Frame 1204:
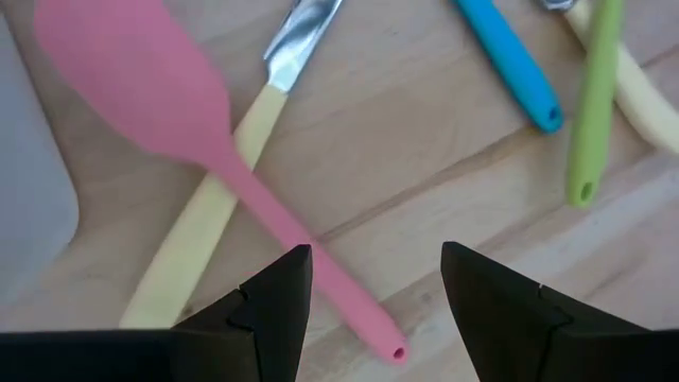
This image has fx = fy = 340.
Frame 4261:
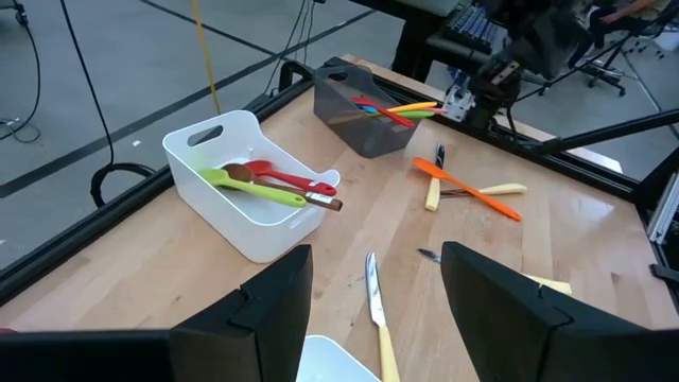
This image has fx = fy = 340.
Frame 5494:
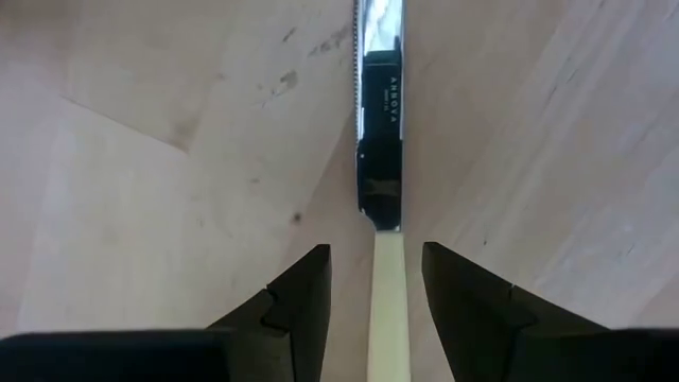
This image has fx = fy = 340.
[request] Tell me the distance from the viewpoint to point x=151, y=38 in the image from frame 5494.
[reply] about 4 inches
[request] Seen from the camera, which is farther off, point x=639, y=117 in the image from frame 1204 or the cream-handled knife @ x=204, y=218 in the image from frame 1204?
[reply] point x=639, y=117 in the image from frame 1204
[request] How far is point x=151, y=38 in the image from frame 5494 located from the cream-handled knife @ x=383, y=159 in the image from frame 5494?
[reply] about 3 inches
